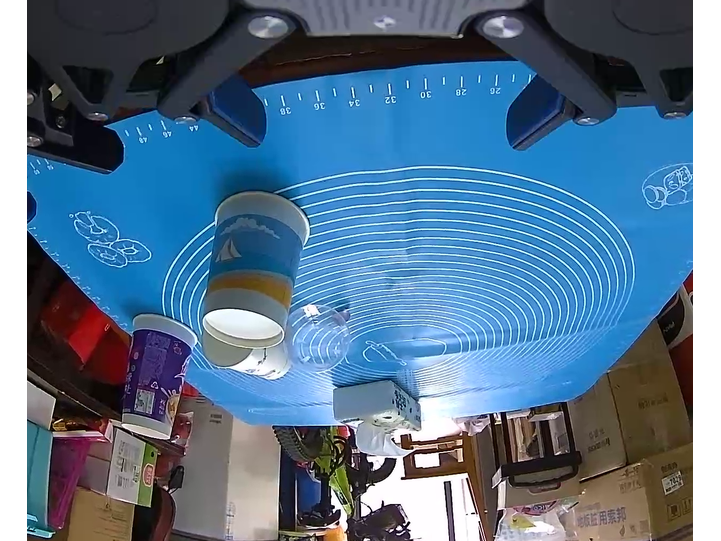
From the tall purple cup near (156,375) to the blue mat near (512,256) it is 0.36 m.
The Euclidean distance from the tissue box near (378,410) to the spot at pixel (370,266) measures 0.27 m.
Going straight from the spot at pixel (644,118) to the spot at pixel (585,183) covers 0.07 m.
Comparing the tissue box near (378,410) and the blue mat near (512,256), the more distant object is the tissue box.
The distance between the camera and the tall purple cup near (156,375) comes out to 0.37 m.
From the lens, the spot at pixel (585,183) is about 0.25 m away.
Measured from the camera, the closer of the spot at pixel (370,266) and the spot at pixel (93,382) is the spot at pixel (370,266).
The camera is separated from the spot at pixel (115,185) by 0.25 m.
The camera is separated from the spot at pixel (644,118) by 0.20 m.
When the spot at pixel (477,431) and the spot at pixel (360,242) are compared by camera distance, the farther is the spot at pixel (477,431).
